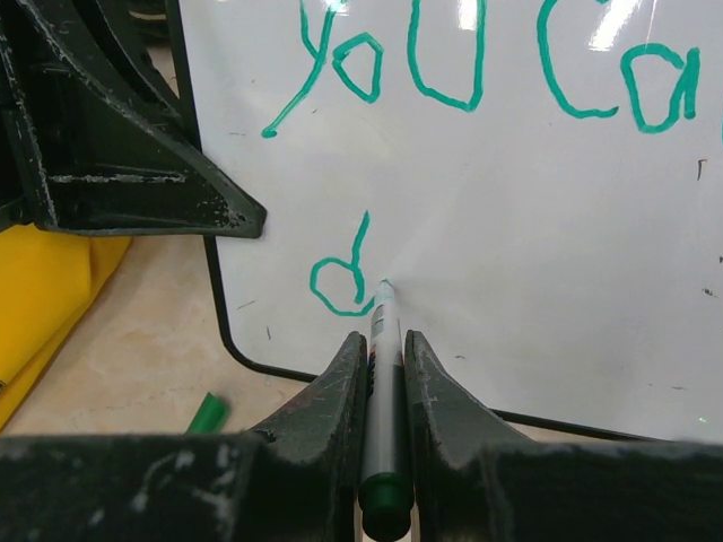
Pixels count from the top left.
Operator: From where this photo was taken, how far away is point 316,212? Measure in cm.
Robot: Roughly 20.8 cm from the viewpoint.
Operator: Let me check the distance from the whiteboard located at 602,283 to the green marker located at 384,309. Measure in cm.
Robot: Around 8.7 cm.
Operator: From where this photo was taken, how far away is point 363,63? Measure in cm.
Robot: Maybe 17.3 cm.
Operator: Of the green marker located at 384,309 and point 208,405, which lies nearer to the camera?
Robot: The green marker located at 384,309.
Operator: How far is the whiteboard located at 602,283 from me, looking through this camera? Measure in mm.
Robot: Around 185 mm.
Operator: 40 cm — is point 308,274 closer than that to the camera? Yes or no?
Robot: Yes.
